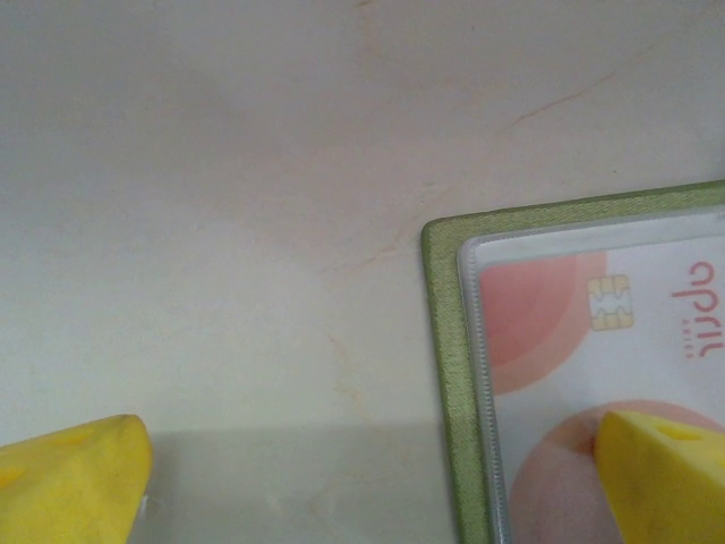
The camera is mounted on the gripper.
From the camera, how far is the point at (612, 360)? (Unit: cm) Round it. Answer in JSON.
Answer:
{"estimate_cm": 10}
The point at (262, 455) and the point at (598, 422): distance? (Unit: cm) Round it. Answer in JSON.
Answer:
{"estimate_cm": 8}
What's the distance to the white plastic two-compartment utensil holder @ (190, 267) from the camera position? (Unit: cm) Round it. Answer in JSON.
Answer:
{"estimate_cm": null}
